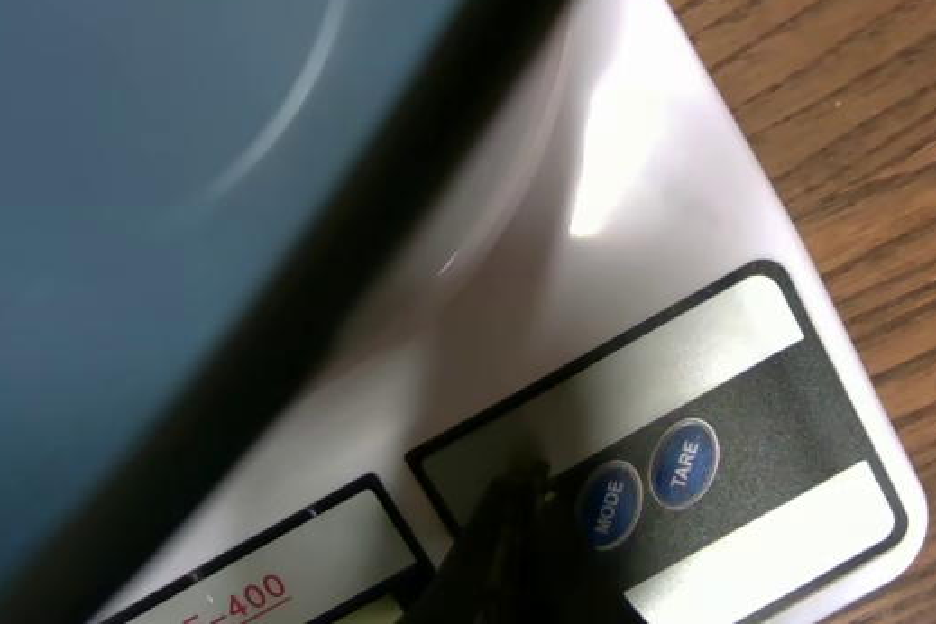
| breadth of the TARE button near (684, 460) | 1.1 cm. |
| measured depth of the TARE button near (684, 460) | 9.6 cm. |
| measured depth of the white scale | 9.4 cm. |
